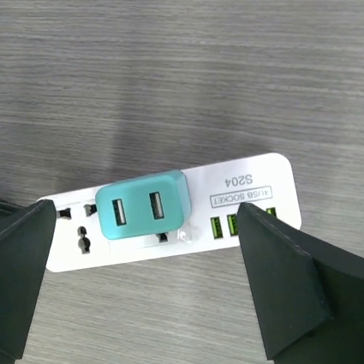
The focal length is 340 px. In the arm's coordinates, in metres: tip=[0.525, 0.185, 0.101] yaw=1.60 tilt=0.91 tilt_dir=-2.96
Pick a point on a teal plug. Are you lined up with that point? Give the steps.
Teal plug: pixel (142, 205)
Going straight down, the gripper lands at: (148, 207)
Error right in the picture ≈ -0.003 m
Error up in the picture ≈ 0.000 m
Picture right, in the arm's axes = (cos(yaw), sin(yaw)) = (cos(1.60), sin(1.60)) = (-0.029, 1.000)
Picture up, in the arm's axes = (-sin(yaw), cos(yaw)) = (-1.000, -0.029)
Move = error right × picture right + error up × picture up = -0.003 × (-0.029, 1.000) + 0.000 × (-1.000, -0.029) = (0.000, -0.003) m
Goal = tip + move = (0.525, 0.185) + (0.000, -0.003) = (0.525, 0.182) m
Distance to move = √(0.000² + (-0.003)²) = 0.003 m
Lined up (within 0.02 m)? 0.003 < 0.02, so yes
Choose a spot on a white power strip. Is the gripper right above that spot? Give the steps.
White power strip: pixel (243, 191)
Going straight down, the gripper lands at: (148, 207)
Error right in the picture ≈ 0.047 m
Error up in the picture ≈ 0.007 m
Picture right, in the arm's axes = (cos(yaw), sin(yaw)) = (cos(1.60), sin(1.60)) = (-0.029, 1.000)
Picture up, in the arm's axes = (-sin(yaw), cos(yaw)) = (-1.000, -0.029)
Move = error right × picture right + error up × picture up = 0.047 × (-0.029, 1.000) + 0.007 × (-1.000, -0.029) = (-0.008, 0.047) m
Goal = tip + move = (0.525, 0.185) + (-0.008, 0.047) = (0.517, 0.232) m
Distance to move = √((-0.008)² + 0.047²) = 0.048 m
Lined up (within 0.02 m)? 0.048 ≥ 0.02, so no
